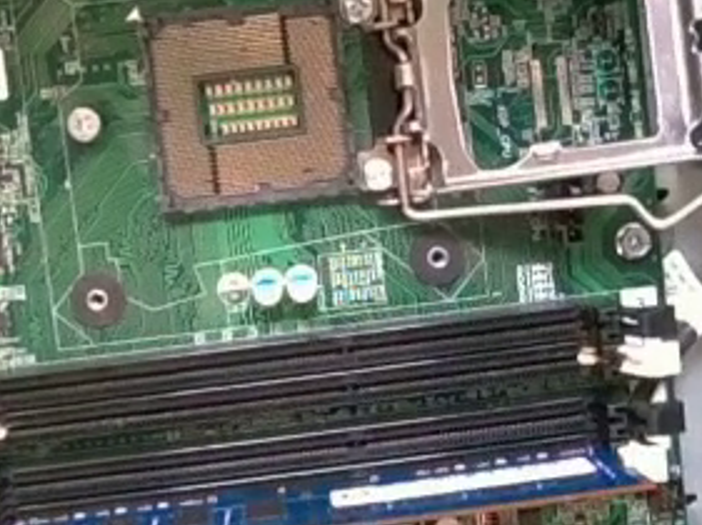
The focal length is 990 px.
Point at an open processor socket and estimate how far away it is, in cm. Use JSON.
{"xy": [248, 121], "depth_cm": 21.4}
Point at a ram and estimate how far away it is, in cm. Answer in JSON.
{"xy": [301, 508], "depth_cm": 20.3}
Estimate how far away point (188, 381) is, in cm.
21.3
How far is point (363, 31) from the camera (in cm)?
21.3
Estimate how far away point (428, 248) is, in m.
0.217
